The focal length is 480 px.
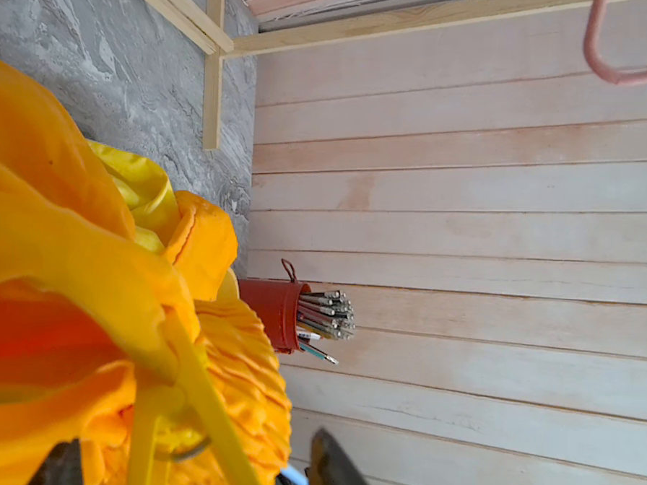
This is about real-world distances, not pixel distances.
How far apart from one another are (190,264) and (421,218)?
571mm

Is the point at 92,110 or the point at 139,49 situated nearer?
the point at 92,110

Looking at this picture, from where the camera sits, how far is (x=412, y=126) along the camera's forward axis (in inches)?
34.06

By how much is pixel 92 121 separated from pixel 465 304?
2.055 ft

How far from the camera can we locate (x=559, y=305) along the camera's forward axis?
820 millimetres

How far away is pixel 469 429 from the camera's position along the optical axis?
0.83m

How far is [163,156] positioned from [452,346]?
53.3cm

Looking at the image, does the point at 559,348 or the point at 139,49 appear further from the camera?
the point at 559,348

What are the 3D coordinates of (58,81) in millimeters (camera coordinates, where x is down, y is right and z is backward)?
(-130, -229, -372)

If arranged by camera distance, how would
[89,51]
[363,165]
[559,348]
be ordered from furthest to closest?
[363,165]
[559,348]
[89,51]

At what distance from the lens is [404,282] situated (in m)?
0.86

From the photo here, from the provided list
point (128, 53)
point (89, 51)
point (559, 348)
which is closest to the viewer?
point (89, 51)

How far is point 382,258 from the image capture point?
2.848 ft

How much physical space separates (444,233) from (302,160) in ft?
0.84

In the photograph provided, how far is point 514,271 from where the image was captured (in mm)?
831

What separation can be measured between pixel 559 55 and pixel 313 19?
387mm

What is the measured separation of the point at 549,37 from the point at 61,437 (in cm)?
87.6

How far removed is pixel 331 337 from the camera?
68.7 centimetres

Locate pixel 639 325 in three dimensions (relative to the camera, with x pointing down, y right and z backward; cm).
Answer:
(9.4, 40.2, -80.3)

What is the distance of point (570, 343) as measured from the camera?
0.82m

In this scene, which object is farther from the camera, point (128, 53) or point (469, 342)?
point (469, 342)

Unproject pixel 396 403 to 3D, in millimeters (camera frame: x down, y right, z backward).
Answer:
(233, 100, -855)

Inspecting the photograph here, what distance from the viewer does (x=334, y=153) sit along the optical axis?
2.911 feet
